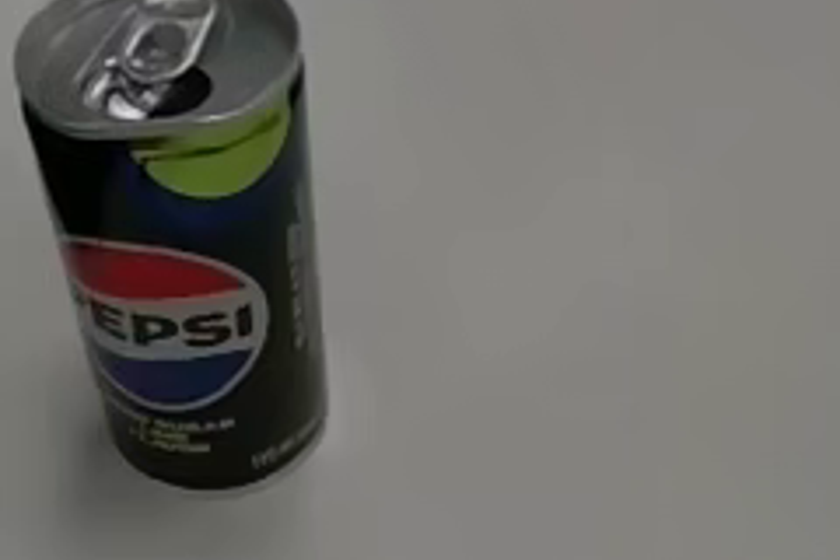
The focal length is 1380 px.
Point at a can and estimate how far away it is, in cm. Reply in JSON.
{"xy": [173, 148], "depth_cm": 23.3}
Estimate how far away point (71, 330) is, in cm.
33.4
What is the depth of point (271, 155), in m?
0.243
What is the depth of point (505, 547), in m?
0.290
